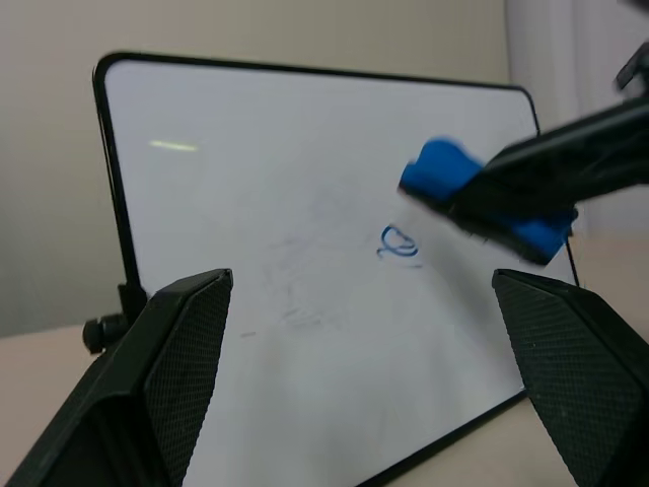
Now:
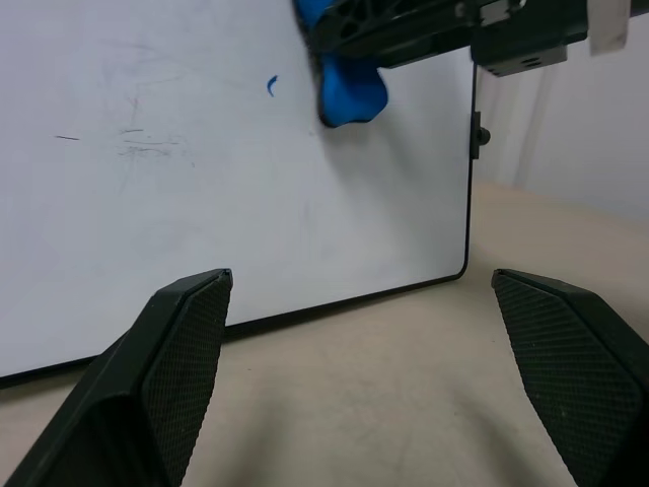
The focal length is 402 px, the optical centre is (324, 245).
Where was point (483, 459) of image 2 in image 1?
out of view
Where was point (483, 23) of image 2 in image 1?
moved
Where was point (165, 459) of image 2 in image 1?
on the gripper
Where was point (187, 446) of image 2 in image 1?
on the gripper
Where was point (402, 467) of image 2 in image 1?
out of view
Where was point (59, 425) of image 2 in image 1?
on the gripper
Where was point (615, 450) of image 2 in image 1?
on the gripper
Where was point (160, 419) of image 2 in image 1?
on the gripper
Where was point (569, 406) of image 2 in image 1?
on the gripper
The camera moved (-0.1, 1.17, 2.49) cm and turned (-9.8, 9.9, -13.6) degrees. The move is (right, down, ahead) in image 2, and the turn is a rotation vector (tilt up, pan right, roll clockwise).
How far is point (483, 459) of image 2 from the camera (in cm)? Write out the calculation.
Match in image 1: out of view, so can't triangulate
Estimated depth ≈ 14.6 cm
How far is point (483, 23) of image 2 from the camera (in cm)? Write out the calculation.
Match in image 1: it moved, so can't triangulate
Estimated depth ≈ 13.9 cm
